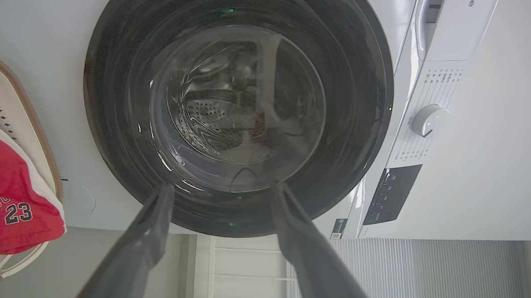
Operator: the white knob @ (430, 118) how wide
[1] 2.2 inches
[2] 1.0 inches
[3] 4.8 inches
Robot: 1
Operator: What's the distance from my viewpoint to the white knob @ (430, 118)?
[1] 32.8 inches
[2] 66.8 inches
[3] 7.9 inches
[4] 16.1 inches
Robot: 4
